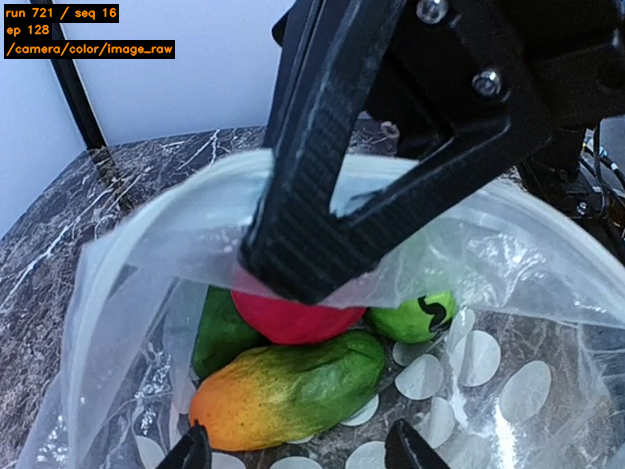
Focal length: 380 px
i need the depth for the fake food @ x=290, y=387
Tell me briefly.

About 180 millimeters.

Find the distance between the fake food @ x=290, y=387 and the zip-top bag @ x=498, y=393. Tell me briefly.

Around 137 millimeters.

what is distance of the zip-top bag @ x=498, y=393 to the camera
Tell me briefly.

209 millimeters or so.

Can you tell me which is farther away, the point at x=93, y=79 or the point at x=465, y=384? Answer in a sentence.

The point at x=93, y=79 is the farther one.

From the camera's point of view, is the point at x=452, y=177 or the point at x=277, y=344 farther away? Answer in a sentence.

My answer is the point at x=277, y=344.

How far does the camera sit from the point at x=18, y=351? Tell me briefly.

Depth: 274 millimeters.

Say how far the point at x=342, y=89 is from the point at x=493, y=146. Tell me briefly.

39 millimeters

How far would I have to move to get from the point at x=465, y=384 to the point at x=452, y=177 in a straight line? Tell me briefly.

approx 193 millimeters

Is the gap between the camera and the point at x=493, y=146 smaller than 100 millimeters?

yes

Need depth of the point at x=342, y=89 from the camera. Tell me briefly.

Maybe 63 millimeters.

